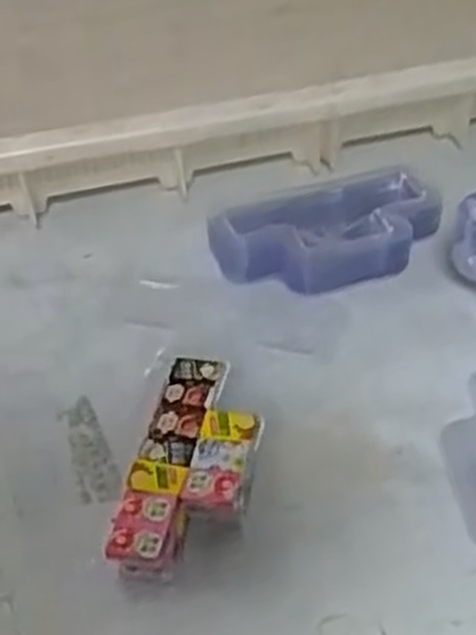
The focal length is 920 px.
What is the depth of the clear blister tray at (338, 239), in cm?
55.5
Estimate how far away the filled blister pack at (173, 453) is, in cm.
43.0
